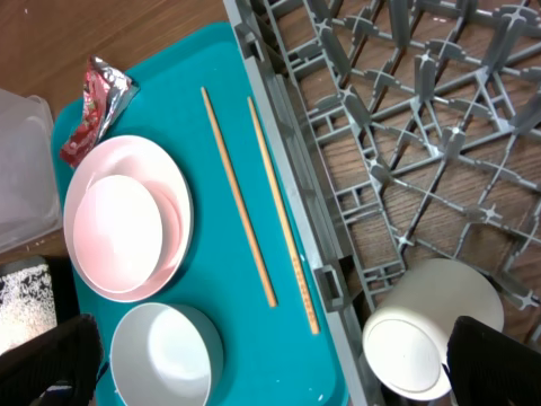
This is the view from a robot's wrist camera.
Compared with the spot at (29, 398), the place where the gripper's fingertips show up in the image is higher.
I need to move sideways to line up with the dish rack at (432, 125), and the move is 12.9cm to the right.
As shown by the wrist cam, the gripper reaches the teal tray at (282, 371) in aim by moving down.
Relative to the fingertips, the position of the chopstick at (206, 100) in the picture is higher.
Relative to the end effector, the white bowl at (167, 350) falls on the left.
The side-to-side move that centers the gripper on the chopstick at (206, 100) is 7.3cm to the left.
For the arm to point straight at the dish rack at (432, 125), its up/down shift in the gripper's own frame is 0.4cm up.
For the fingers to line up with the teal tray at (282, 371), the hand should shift 0.8cm to the right.
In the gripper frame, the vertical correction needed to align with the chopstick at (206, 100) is 0.6cm up.
